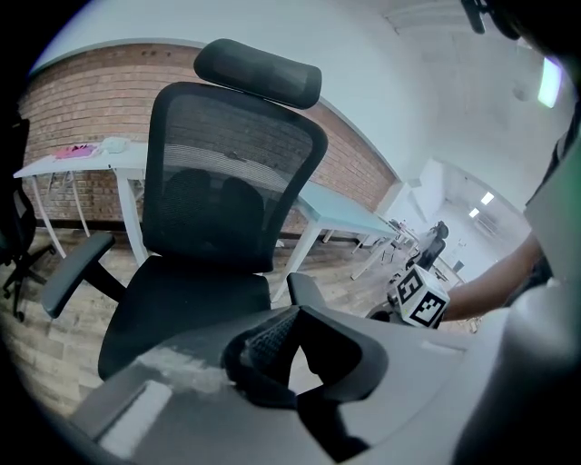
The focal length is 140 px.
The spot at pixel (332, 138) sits 106.6 cm from the camera.
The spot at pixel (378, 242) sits 256.1 cm from the camera.
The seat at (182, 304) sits 30.7 cm from the camera.
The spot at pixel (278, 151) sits 32.9 cm from the camera.
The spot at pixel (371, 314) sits 26.6 cm from the camera.
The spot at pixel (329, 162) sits 122.8 cm from the camera.
